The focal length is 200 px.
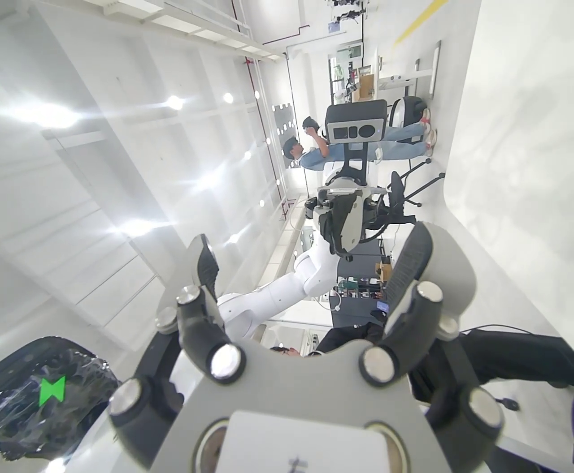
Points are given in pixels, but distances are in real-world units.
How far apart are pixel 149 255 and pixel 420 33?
4989 mm

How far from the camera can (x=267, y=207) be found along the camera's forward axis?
6.152m

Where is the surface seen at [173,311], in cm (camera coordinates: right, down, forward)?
(-5.0, 3.5, 7.6)

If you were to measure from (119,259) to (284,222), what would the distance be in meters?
4.513

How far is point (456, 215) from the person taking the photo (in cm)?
35.6

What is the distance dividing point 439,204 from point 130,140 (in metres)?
4.325

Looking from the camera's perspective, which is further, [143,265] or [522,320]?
[143,265]

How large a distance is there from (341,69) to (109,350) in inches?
295.32

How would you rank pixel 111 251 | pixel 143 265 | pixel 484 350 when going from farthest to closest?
pixel 143 265 → pixel 111 251 → pixel 484 350

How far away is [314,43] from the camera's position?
5185 mm

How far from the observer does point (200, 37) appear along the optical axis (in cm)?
426.9

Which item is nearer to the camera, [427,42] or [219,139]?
[427,42]

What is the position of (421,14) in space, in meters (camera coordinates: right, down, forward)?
(1.364, -2.407, 2.314)

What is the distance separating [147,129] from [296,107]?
4.145 meters

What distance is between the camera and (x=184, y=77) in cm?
391.8

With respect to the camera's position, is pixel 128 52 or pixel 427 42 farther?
pixel 128 52

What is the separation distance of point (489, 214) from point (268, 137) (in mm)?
6791

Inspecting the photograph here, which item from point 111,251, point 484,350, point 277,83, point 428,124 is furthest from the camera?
point 277,83

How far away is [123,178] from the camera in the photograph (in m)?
3.070

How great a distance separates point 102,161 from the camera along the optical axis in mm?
2876

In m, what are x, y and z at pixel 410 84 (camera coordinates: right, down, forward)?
(1.403, -1.802, 2.633)

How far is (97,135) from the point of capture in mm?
2807

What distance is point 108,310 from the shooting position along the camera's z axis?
294.9 centimetres
